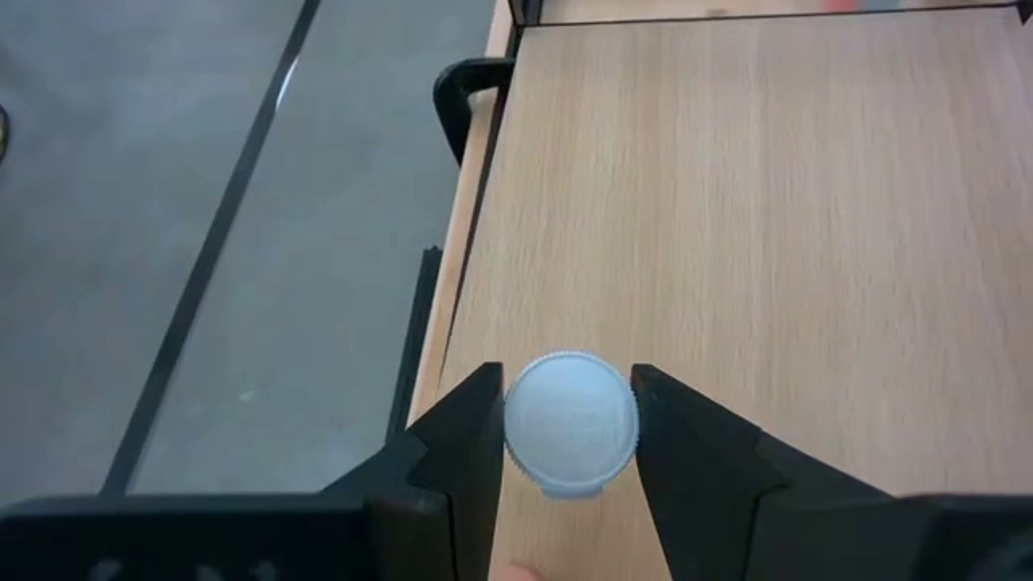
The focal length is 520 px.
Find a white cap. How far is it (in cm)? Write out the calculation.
Position in the image: (572, 410)
Opposite edges: (522, 373), (619, 470)
Apparent size = sqrt((619 - 522)^2 + (470 - 373)^2) = 137 px
Actual size: about 2.5 cm
Depth = focal length * actual size / apparent size = 520 * 2.5 / 137 = 9.5 cm
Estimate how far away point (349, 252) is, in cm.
143.4
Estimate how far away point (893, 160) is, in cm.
18.2
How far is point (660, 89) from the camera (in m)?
0.214
